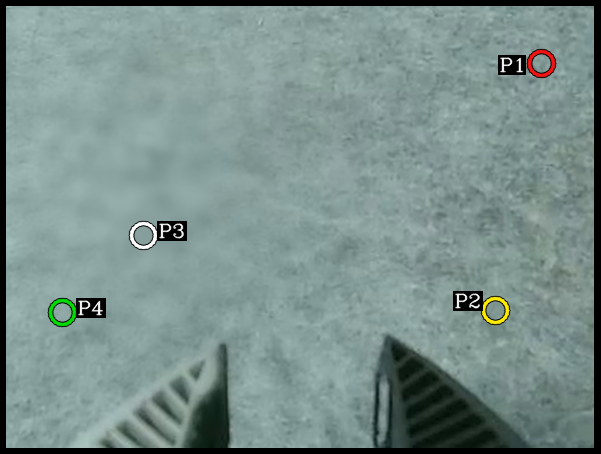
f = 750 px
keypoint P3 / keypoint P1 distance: 191 mm
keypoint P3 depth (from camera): 283 mm
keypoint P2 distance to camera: 259 mm
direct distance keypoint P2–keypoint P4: 151 mm
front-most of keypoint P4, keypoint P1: keypoint P4
